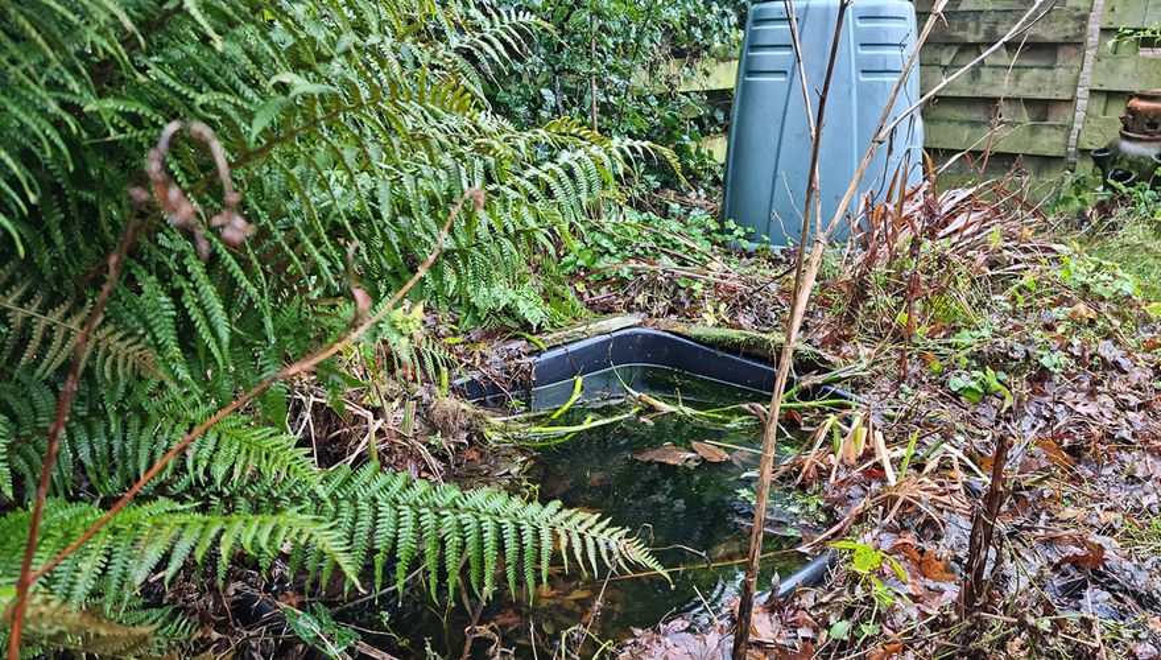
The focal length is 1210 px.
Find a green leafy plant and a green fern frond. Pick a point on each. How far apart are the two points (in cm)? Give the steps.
Green leafy plant: at (878, 589), depth ≈ 182.0 cm
Green fern frond: at (469, 531), depth ≈ 148.7 cm
Gap in the image plane ≈ 60.0 cm
Depth gap = 182.0 - 148.7 = 33.3 cm
Total distance = √(gap in the image plane² + depth gap²) = √(60.0² + 33.3²) = 68.6 cm
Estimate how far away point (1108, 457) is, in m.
2.410
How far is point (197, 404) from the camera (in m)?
1.516
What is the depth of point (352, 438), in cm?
216.5
